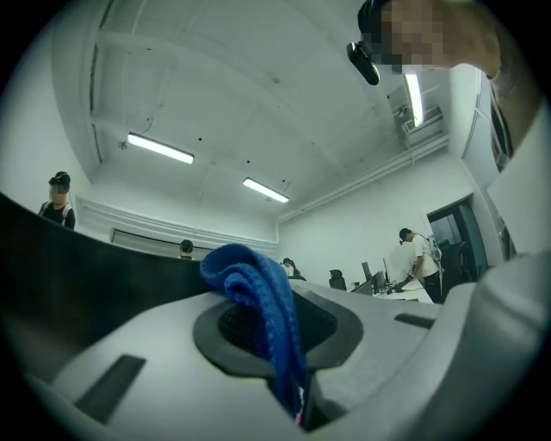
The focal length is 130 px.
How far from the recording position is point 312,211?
360.9 centimetres

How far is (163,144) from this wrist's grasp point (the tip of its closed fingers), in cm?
245.4

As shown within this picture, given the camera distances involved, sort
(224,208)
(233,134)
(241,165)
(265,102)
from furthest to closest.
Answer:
(224,208), (241,165), (233,134), (265,102)

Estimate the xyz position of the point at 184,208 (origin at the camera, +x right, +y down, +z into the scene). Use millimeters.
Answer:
(-2116, -242, 2731)

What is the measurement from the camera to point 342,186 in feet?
9.201

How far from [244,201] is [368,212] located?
3.267m

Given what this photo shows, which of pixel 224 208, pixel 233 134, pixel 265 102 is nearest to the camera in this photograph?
pixel 265 102

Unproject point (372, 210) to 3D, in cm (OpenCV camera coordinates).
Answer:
(214.6, -16.6, 244.1)

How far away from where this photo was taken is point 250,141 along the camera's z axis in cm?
224.7

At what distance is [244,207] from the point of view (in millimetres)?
3805

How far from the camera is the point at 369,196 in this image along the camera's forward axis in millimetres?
2532

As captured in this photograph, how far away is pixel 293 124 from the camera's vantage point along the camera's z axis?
1.928 m

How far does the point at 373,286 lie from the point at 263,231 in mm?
3167

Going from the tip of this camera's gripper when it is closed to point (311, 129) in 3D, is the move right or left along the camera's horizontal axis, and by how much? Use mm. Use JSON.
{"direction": "right", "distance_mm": 659}

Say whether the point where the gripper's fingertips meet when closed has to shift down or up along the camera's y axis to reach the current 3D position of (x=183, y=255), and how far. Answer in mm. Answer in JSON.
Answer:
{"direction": "down", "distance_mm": 490}

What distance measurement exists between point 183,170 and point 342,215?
387.2cm

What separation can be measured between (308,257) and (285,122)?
3122 millimetres

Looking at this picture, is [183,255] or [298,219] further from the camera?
[298,219]

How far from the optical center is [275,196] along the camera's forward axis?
2.898 m

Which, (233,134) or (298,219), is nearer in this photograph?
(233,134)

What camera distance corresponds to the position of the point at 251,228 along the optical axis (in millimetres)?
3786

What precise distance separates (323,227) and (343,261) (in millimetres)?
974

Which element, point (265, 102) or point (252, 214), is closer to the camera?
point (265, 102)

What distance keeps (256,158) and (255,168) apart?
289mm

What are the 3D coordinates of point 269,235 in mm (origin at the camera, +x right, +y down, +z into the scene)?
(-130, 559, 4140)

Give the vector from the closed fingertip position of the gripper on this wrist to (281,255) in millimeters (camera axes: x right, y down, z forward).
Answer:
(248, 1138, 3948)

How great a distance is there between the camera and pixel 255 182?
2445mm
